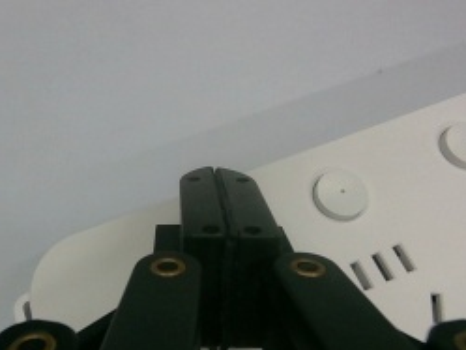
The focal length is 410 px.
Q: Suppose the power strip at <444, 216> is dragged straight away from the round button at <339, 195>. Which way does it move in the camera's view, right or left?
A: right
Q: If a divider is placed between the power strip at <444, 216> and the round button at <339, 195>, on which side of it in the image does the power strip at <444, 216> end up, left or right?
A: right
